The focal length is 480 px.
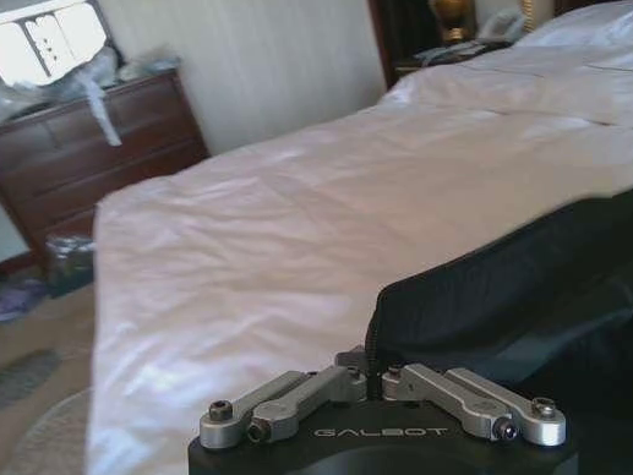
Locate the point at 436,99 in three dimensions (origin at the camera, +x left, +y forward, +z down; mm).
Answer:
(-394, 1571, -451)

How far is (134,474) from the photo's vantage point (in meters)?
0.49

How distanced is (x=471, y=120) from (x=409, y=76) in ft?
2.08

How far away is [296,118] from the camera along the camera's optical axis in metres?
3.69

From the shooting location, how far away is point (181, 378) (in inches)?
23.87

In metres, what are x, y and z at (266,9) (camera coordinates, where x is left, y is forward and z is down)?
(0.344, 3.387, -1.582)

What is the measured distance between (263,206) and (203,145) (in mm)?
2065

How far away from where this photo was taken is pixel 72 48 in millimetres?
2975

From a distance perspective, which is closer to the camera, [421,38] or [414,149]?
[414,149]

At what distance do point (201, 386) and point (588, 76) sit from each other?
1076 mm

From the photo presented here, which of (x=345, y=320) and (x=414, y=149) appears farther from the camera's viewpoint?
(x=414, y=149)

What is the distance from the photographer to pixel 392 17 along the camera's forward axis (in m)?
3.57

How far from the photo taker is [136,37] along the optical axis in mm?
3127

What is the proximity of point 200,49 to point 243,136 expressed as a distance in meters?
0.64

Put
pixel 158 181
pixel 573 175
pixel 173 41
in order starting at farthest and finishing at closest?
1. pixel 173 41
2. pixel 158 181
3. pixel 573 175

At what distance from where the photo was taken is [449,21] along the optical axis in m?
2.50

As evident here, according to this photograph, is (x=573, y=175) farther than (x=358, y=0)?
No

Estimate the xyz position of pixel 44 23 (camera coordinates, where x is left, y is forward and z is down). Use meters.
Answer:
(1.574, 2.888, -1.239)

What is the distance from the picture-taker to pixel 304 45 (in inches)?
140.15

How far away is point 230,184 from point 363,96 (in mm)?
2764

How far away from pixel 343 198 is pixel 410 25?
3033 mm

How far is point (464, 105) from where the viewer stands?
1.40m

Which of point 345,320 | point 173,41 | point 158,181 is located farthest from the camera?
point 173,41
